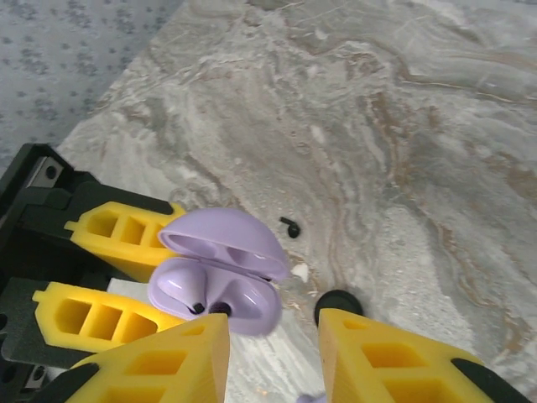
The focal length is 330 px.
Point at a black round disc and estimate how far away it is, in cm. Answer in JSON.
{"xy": [341, 300], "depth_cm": 32.2}
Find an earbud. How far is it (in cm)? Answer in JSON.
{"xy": [183, 285], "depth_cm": 11.1}
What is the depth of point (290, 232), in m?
0.380
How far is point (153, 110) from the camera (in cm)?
55.8
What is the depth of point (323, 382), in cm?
31.5
